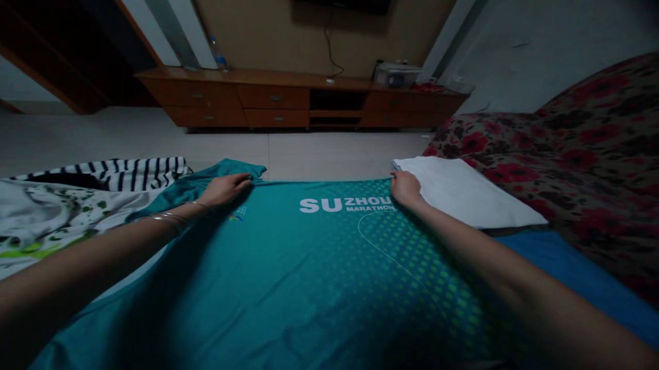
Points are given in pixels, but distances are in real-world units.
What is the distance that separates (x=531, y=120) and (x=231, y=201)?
1484 millimetres

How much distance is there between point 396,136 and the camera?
1.72m

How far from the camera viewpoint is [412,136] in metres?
1.72

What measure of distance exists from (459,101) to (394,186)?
6.242 feet

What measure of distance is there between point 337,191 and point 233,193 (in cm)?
24.8

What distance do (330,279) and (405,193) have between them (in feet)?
0.91

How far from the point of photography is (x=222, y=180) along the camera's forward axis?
1.137 feet

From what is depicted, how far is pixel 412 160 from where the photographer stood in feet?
1.83

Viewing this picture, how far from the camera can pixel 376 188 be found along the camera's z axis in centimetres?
46.6

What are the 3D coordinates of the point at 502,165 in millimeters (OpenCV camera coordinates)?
(743, -144, 696)

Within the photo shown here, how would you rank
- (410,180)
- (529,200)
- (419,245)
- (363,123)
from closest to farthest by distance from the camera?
(419,245)
(410,180)
(529,200)
(363,123)

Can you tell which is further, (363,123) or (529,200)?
(363,123)

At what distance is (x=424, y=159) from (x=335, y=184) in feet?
1.17

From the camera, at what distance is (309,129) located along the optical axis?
60.87 inches

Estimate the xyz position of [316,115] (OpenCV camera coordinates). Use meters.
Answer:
(-0.137, -0.854, 1.371)

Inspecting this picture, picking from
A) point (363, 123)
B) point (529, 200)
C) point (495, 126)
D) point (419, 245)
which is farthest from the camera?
point (363, 123)

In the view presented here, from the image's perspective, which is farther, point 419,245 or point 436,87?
point 436,87

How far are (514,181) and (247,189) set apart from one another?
993 mm

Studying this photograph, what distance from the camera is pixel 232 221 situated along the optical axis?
34.3cm

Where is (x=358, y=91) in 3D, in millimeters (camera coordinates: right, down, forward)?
(212, -1076, 1306)

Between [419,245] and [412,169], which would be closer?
[419,245]

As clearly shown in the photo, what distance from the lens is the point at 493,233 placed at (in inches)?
27.75

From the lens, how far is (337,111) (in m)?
1.38
